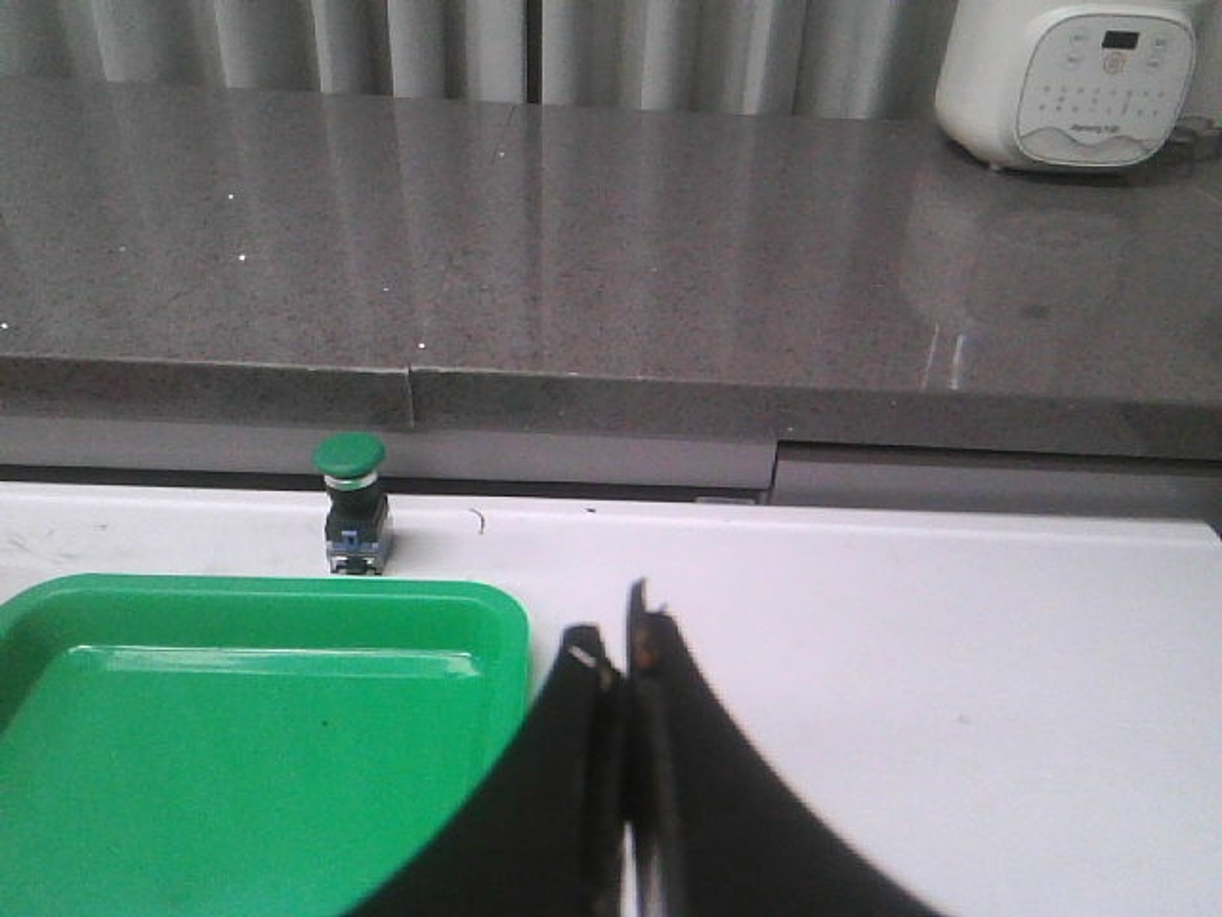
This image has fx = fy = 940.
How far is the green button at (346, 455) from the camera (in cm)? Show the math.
True span ≈ 3.7 cm
Opposite edges: (314, 455), (384, 455)
Span in pixels = 384 - 314 = 70 px
Distance from the camera = focal length × true span / span in pixels = 940 × 3.7 / 70 = 49.7 cm
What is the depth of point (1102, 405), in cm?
55.9
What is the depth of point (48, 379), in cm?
55.3
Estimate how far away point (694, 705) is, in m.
0.09
